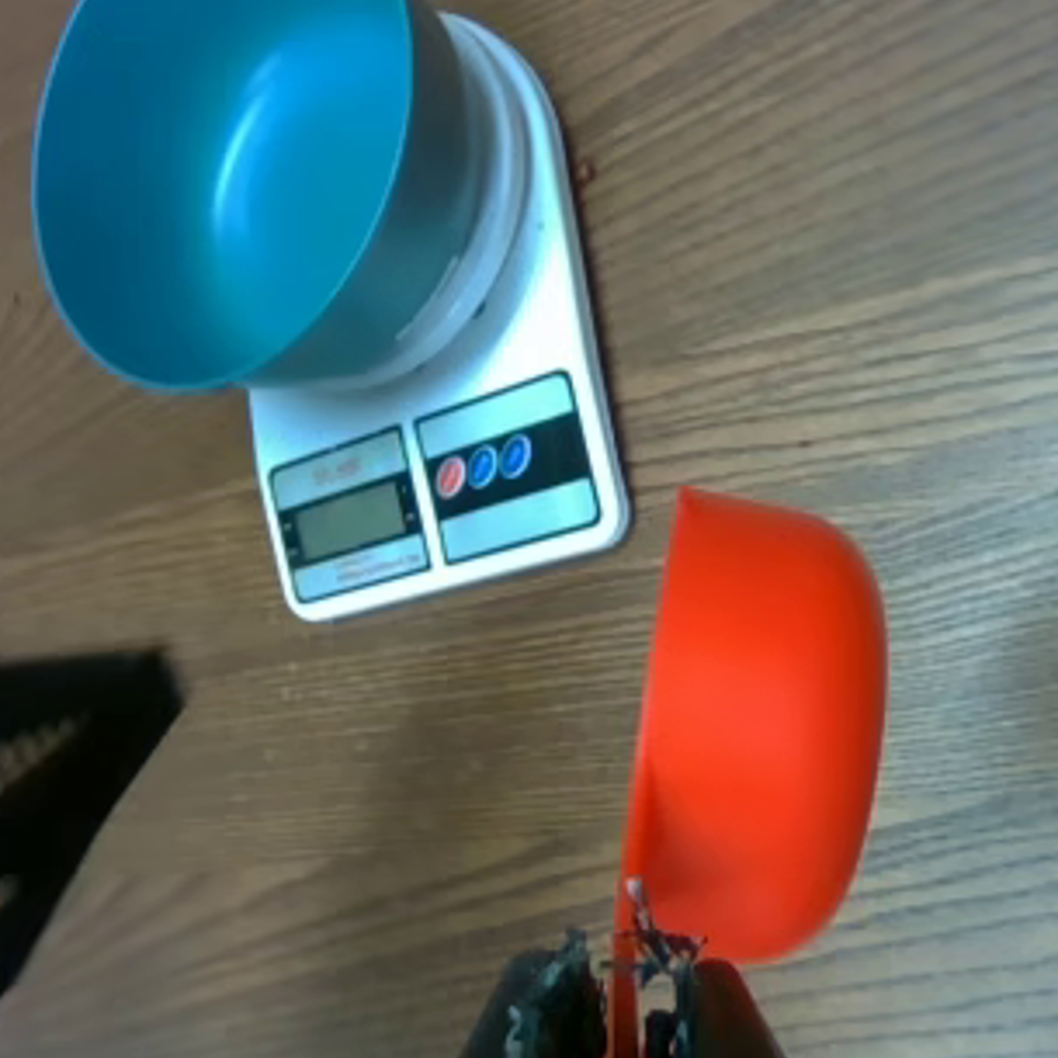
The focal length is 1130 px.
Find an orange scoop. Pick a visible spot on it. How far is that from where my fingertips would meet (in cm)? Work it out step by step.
Where the fingertips would meet: pixel (657, 1019), depth ≈ 9.5 cm
Orange scoop: pixel (764, 674), depth ≈ 12.3 cm
Ahead = object depth - fingertip depth = 12.3 - 9.5 = 2.8 cm
Right of the fingertips ≈ 1.2 cm
Down from the fingertips ≈ -2.7 cm
Distance = √(ahead² + right² + down²) = √(2.8² + 1.2² + (-2.7)²) = 4.1 cm
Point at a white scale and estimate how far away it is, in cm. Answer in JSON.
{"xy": [442, 473], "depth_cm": 41.2}
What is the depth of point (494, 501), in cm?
40.4
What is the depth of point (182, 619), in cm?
49.5
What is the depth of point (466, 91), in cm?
36.5
